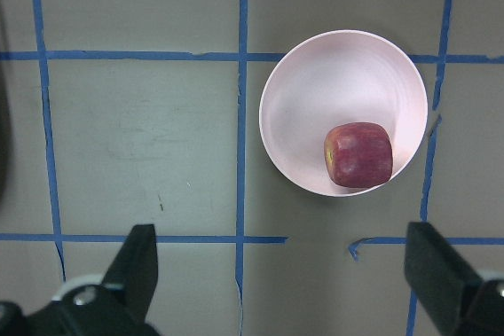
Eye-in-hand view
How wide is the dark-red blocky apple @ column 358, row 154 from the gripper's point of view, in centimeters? around 7.3 cm
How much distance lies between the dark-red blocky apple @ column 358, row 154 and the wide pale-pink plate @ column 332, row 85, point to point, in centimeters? around 9.9 cm
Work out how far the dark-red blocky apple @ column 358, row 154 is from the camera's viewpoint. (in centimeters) around 44.2 cm
